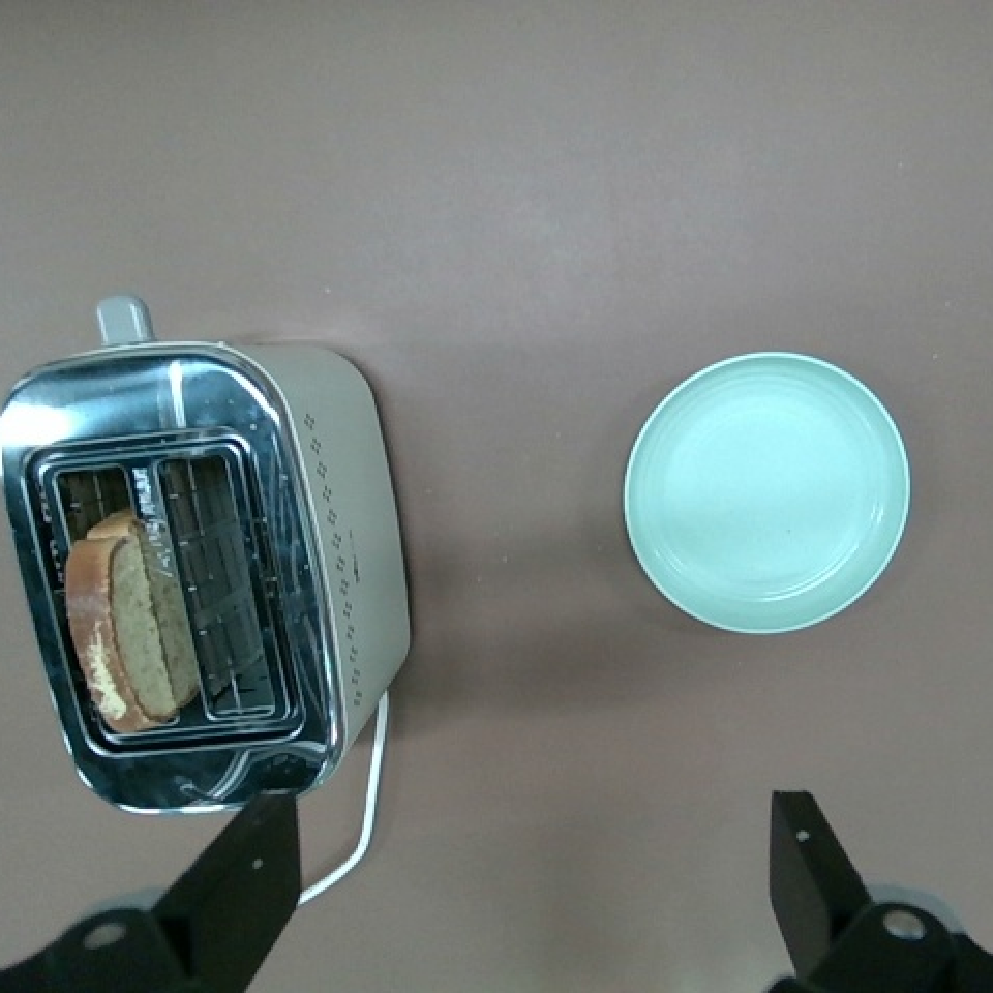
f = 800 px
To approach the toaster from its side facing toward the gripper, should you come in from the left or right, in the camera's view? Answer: Right
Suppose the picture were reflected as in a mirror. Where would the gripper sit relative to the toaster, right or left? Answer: Left
